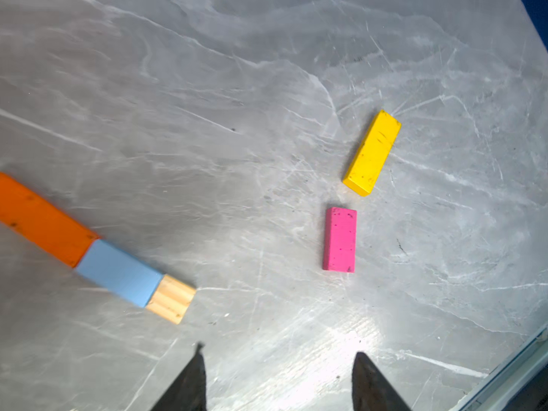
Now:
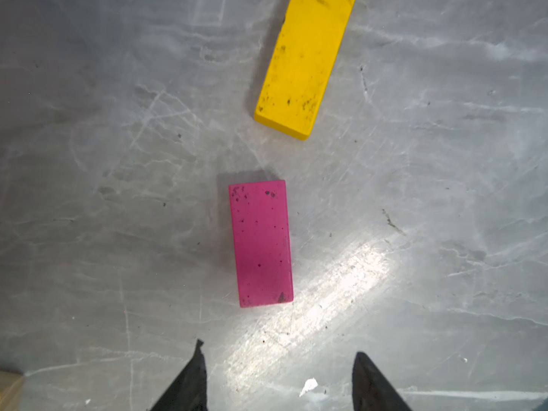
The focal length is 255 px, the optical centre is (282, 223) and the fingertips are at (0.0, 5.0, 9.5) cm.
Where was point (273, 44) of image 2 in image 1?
[357, 152]
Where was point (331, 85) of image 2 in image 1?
[379, 174]
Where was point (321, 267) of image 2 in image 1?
[364, 263]
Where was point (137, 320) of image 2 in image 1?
[266, 270]
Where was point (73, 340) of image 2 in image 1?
[229, 274]
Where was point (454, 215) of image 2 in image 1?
[432, 250]
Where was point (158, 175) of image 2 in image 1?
[293, 196]
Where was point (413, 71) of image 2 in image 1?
[413, 177]
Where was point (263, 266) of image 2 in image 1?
[342, 250]
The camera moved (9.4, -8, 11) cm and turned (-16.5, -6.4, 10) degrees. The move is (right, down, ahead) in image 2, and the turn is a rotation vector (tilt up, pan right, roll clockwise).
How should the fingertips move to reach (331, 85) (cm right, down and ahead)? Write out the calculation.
In image 1: (379, 174)
Lens distortion: small
Without the rotation = (379, 174) rotated by (16.5, 6.4, -10) degrees = (408, 63)
Parallax in x = 408 - 331 = 77 px
Pixels from centre = 408 - 282 = 126 px
Depth = (focal length * move right - pixels from centre * move ahead) / parallax = (255 * 9.4 - 126 * 11) / 77 = (2397 - 1386) / 77 = 1011 / 77 = 13.1 cm
Right of the camera: about 2.5 cm
Down from the camera: about -6.6 cm
Offset = (right, down, depth) - fingertips = (2.5, -6.6, 13.1) - (0.0, 5.0, 9.5) = (2.5, -11.6, 3.6) cm
Between the fingers? no
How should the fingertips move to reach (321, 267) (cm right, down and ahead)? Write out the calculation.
In image 1: (364, 263)
Lens distortion: small
Without the rotation = (364, 263) rotated by (16.5, 6.4, -10) degrees = (397, 171)
Parallax in y = 171 - 267 = -96 px
Pixels from centre = 171 - 223 = -52 px
Depth = (focal length * move down - pixels from centre * move ahead) / parallax = (255 * (-8) - (-52) * 11) / (-96) = (-2040 - (-572)) / (-96) = -1468 / (-96) = 15.3 cm
Right of the camera = (x - centre x) * depth / focal length = (321 - 282) * 15.3 / 255 = 2.3 cm
Down from the camera = (y - centre y) * depth / focal length = (267 - 223) * 15.3 / 255 = 2.6 cm
Offset = (right, down, depth) - fingertips = (2.3, 2.6, 15.3) - (0.0, 5.0, 9.5) = (2.3, -2.4, 5.8) cm
Between the fingers? no
